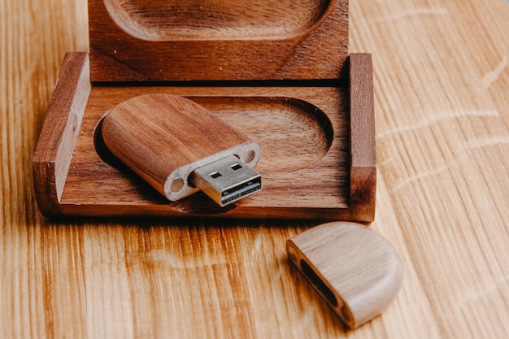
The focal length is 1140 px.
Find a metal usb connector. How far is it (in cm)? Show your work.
Location: (226, 180)
Endpoints: (189, 179), (261, 181)
Apparent size = √((261 − 189)² + (181 − 179)²) = 72 px
True size ≈ 1.7 cm
Distance from the camera = focal length × true size / apparent size = 1140 × 1.7 / 72 = 26.9 cm
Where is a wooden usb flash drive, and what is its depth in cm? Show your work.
Location: (181, 149)
Endpoints: (105, 116), (259, 181)
Apparent size = √((259 − 105)² + (181 − 116)²) = 167 px
True size ≈ 4.0 cm
Distance from the camera = focal length × true size / apparent size = 1140 × 4.0 / 167 = 27.3 cm
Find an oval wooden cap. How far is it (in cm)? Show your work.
Location: (349, 268)
Endpoints: (301, 233), (392, 300)
Apparent size = √((392 − 301)² + (300 − 233)²) = 113 px
True size ≈ 2.5 cm
Distance from the camera = focal length × true size / apparent size = 1140 × 2.5 / 113 = 25.2 cm
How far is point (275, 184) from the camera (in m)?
0.271
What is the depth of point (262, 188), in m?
0.270
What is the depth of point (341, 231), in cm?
25.9
